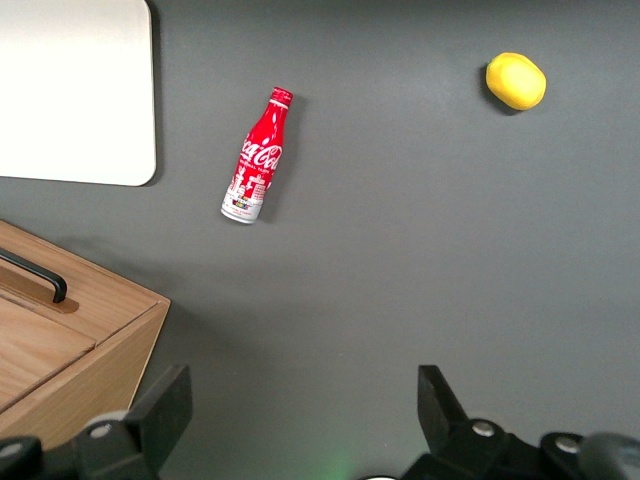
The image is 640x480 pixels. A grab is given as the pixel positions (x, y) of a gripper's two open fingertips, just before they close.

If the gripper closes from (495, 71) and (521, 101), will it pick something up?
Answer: No

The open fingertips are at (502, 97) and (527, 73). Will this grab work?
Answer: No

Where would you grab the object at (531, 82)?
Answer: [[483, 65], [543, 98]]

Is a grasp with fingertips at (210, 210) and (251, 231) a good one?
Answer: No

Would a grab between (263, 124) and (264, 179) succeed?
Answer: No

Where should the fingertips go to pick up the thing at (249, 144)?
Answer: [[239, 146], [285, 166]]

